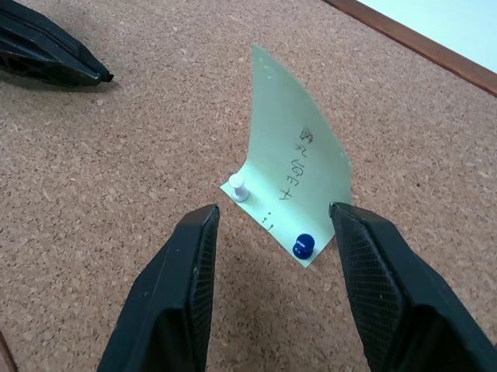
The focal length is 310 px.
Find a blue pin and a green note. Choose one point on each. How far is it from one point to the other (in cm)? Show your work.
Blue pin: pixel (304, 244), depth ≈ 11.8 cm
Green note: pixel (296, 170), depth ≈ 11.5 cm
Difference in the image plane ≈ 2.9 cm
Depth difference = 11.8 - 11.5 = 0.3 cm
Straight-line distance = √(difference in the image plane² + depth difference²) = √(2.9² + 0.3²) = 2.9 cm
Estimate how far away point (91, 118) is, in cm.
15.6
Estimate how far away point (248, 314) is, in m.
0.11
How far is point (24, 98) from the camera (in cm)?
16.1
